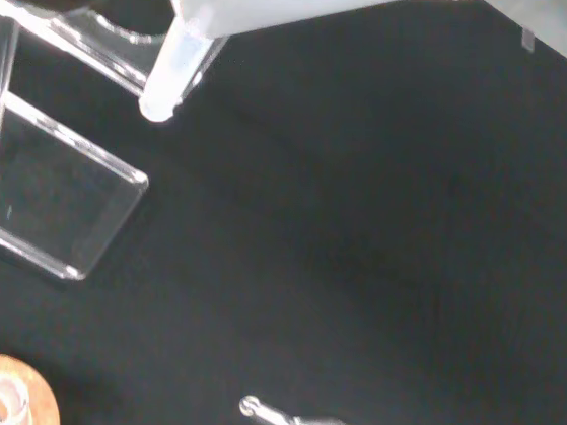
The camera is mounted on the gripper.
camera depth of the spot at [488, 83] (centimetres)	73.8
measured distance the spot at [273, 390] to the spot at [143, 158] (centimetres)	19.4
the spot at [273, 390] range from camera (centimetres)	42.8
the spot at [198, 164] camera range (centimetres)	48.7
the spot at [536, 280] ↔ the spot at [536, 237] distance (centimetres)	5.3
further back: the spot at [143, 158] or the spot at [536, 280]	spot at [536, 280]
